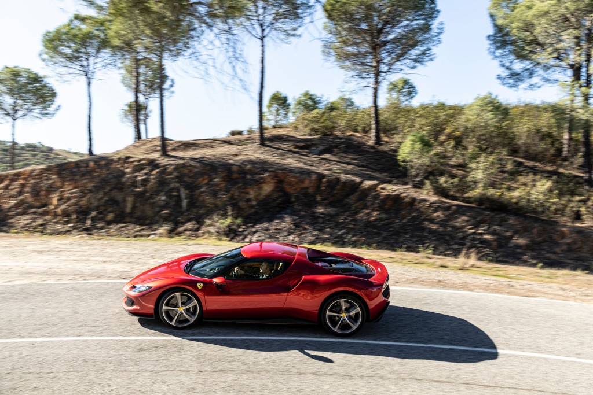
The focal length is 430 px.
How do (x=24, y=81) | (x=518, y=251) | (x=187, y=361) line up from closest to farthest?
(x=187, y=361) → (x=518, y=251) → (x=24, y=81)

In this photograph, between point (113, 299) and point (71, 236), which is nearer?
point (113, 299)

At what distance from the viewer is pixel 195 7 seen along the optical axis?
10.6m

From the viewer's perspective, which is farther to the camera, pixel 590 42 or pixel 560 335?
pixel 590 42

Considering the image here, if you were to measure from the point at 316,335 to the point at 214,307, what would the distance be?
1480mm

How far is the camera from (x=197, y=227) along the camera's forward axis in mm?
17000

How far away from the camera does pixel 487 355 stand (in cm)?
555

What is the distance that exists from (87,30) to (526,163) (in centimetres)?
2590

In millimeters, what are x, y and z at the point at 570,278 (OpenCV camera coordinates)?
(7533, 2232, 11750)

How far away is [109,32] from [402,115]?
16.0 meters

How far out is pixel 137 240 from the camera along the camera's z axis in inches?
598

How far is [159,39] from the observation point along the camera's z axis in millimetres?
19312

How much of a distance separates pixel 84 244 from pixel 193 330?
9666mm

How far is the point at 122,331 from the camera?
5980 mm

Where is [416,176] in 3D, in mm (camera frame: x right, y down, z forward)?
(5455, -951, 19469)

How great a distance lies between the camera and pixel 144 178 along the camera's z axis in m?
19.4

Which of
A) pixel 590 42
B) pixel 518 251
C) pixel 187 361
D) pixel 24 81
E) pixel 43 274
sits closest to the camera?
pixel 187 361

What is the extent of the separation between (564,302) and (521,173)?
45.5 feet

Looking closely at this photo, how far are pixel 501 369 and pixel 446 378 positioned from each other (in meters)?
0.83

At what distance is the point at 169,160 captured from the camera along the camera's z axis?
67.3 ft

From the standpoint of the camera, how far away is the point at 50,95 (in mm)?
32969

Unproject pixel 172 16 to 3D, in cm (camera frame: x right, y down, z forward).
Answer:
(-324, -473, 1114)

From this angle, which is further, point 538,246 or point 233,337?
point 538,246
